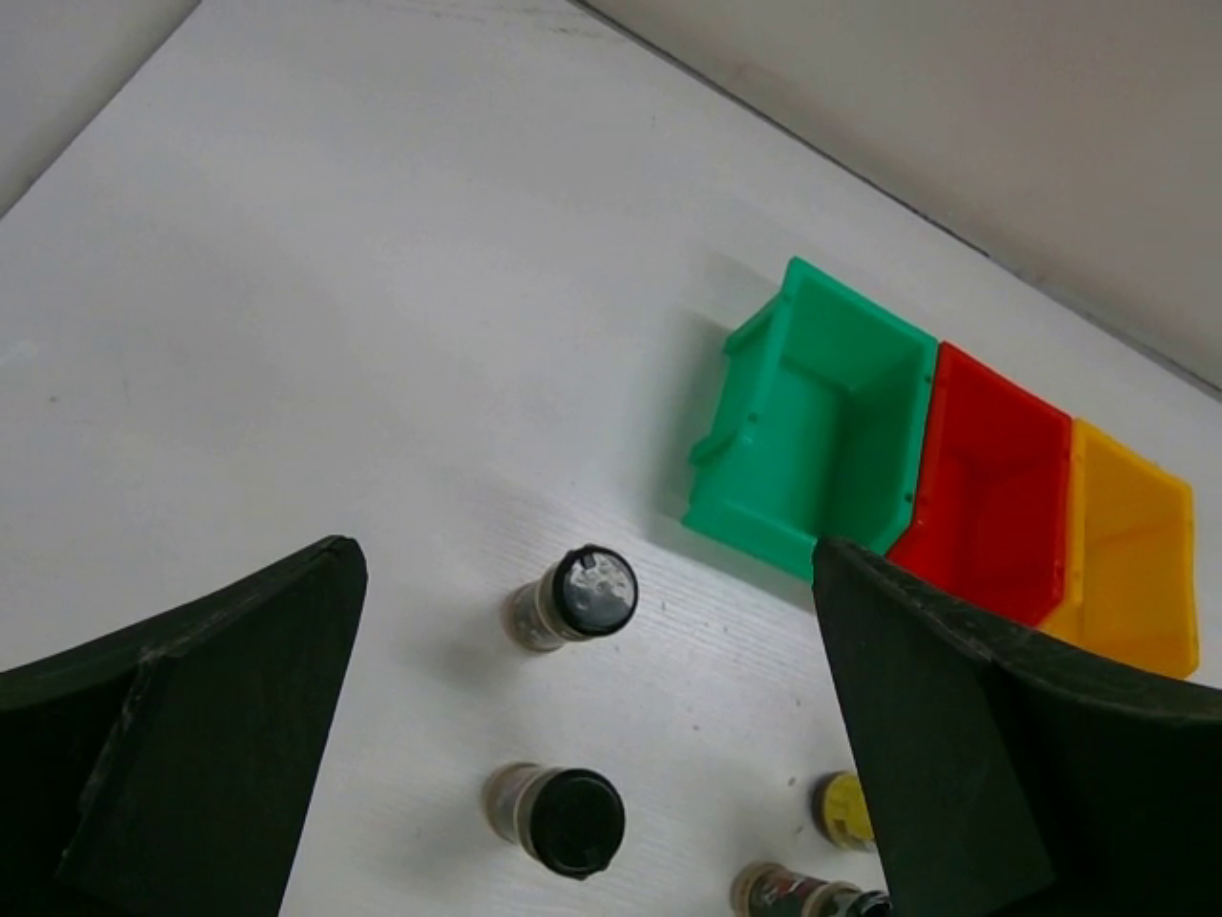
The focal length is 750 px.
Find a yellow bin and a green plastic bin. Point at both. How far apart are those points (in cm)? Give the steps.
Yellow bin: pixel (1127, 610), depth ≈ 54.2 cm
Green plastic bin: pixel (808, 457), depth ≈ 52.5 cm
Difference across the image ≈ 26.5 cm
Depth difference = 54.2 − 52.5 = 1.7 cm
Distance = √(difference across the image² + depth difference²) = √(26.5² + 1.7²) = 26.6 cm
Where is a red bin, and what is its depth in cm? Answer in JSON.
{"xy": [982, 539], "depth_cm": 54.1}
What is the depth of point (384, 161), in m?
0.482
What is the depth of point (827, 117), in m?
0.636
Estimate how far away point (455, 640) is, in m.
0.406
